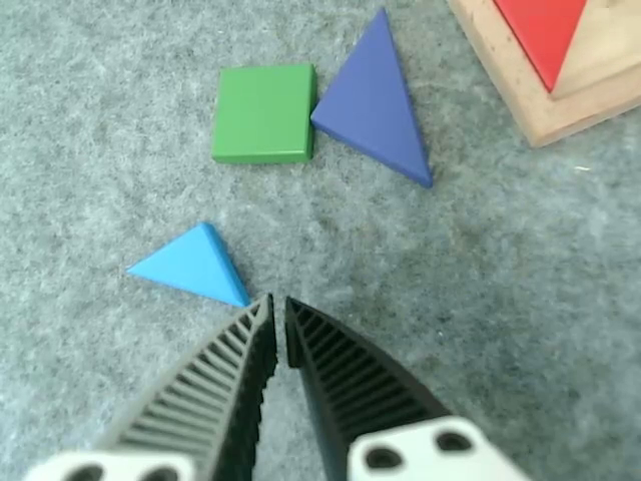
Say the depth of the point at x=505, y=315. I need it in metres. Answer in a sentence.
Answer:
The camera is separated from the point at x=505, y=315 by 0.138 metres.
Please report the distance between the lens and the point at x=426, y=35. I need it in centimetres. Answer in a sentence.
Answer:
Looking through the camera, the point at x=426, y=35 is about 16.5 centimetres away.
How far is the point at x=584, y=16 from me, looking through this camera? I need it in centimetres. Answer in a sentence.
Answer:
The point at x=584, y=16 has a depth from the camera of 14.6 centimetres.
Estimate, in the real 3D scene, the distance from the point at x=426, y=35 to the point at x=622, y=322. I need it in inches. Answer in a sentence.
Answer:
The segment joining the point at x=426, y=35 and the point at x=622, y=322 has a length of 4.5 inches.
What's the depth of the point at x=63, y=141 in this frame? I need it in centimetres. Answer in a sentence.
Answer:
The z-distance from the camera to the point at x=63, y=141 is 17.9 centimetres.
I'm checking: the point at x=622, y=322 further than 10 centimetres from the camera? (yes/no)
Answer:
Yes.
